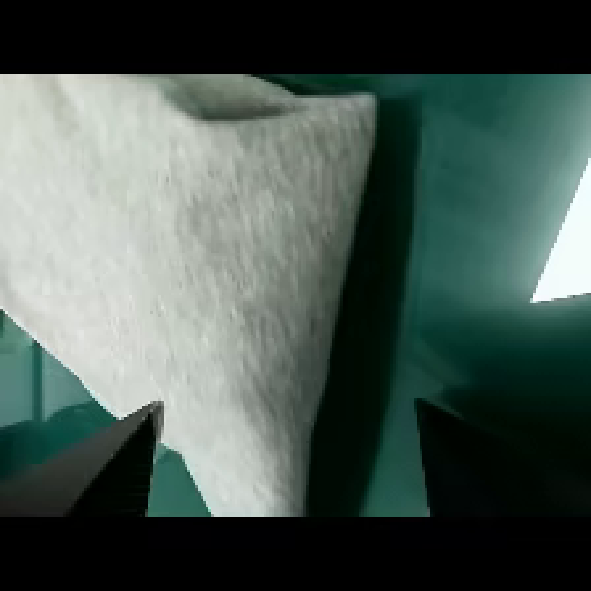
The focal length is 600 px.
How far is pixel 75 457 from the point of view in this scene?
12.9 cm

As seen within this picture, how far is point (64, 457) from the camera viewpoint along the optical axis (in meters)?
0.13

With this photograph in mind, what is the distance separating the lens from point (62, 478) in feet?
0.39
